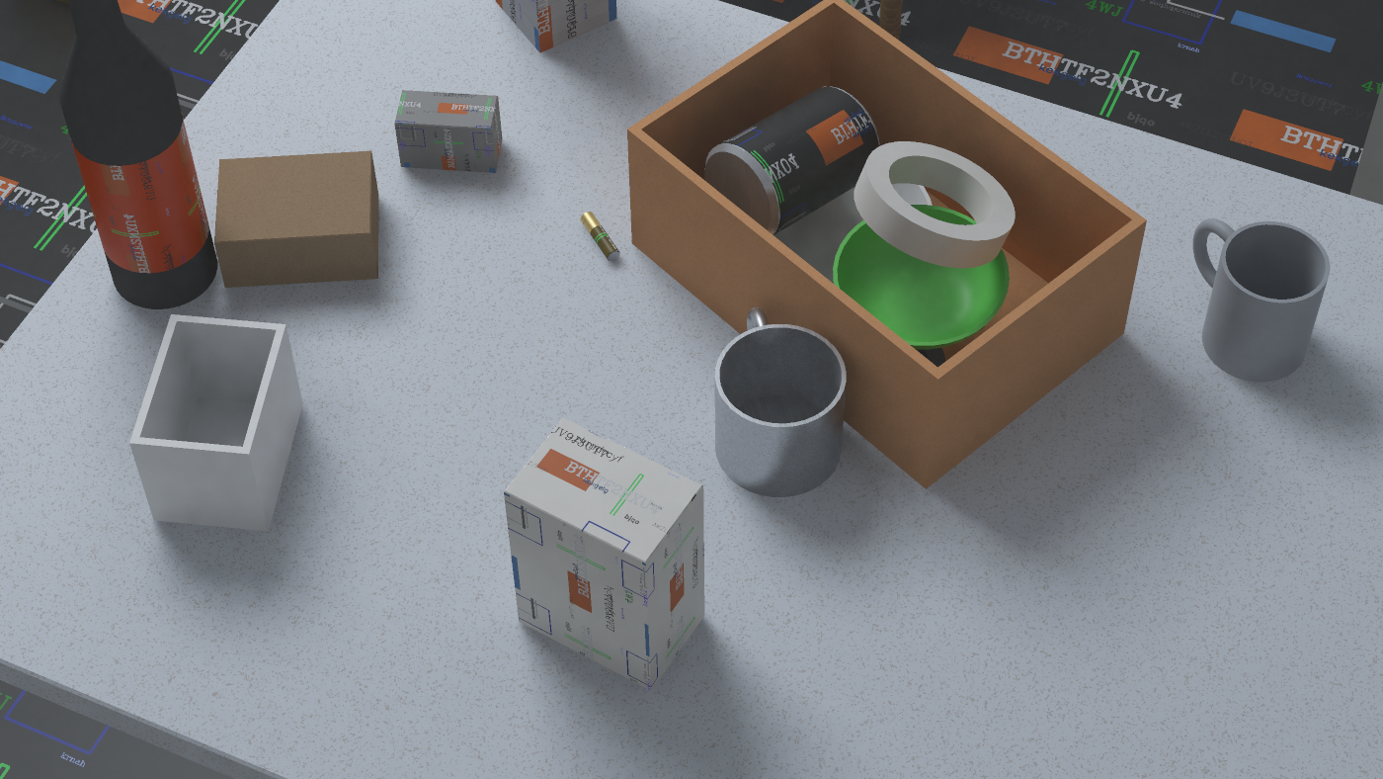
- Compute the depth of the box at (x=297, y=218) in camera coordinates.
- 1.77 m
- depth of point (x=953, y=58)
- 3.19 m
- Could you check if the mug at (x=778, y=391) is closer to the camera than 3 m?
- Yes
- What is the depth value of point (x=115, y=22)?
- 1.60 m
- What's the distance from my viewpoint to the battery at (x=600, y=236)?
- 1.81 m
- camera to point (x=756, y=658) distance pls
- 1.60 m
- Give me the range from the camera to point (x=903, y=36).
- 3.22 m
